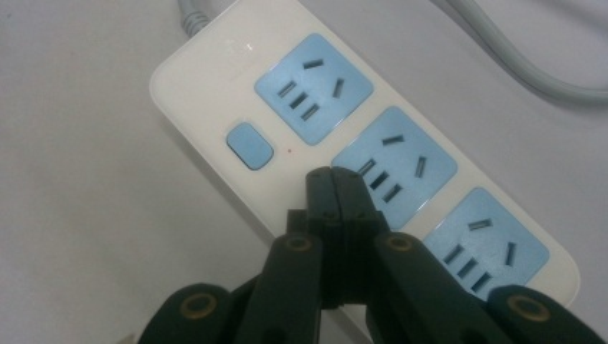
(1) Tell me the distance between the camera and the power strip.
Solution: It's 11.8 cm away.
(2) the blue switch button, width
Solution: 1.1 cm
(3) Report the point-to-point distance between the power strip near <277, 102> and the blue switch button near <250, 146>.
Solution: The distance is about 2.0 cm.
